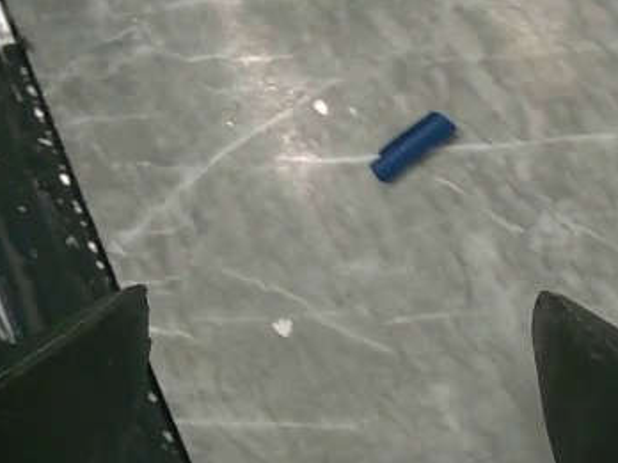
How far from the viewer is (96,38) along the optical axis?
1.203 ft

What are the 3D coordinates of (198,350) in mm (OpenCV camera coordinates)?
(-54, 59, 351)

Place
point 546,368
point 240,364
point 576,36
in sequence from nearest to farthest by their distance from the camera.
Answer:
point 546,368
point 576,36
point 240,364

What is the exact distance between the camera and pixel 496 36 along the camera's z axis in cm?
30.7

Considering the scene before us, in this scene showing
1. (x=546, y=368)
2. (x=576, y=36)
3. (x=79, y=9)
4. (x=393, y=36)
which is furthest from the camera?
(x=79, y=9)

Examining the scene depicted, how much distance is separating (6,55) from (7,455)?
0.34m

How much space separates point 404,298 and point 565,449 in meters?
0.20

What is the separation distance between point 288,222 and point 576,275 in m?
0.13

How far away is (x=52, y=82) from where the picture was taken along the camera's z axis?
374 millimetres

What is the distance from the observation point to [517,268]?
1.001 ft

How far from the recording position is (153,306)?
14.07 inches

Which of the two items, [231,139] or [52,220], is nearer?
[231,139]

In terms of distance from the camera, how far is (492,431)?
30.9 cm

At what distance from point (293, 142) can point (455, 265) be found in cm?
9.6

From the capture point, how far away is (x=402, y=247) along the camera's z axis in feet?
1.05

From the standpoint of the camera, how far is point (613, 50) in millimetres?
292

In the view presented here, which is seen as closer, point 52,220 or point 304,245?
point 304,245

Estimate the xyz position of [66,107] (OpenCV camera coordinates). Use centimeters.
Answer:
(-12.5, -6.5, 37.2)

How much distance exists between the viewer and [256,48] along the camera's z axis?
0.34 meters

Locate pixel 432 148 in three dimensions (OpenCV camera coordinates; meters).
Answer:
(0.057, -0.038, 0.316)

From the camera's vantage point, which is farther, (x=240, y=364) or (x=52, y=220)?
(x=52, y=220)

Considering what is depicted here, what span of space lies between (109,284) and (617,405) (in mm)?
305
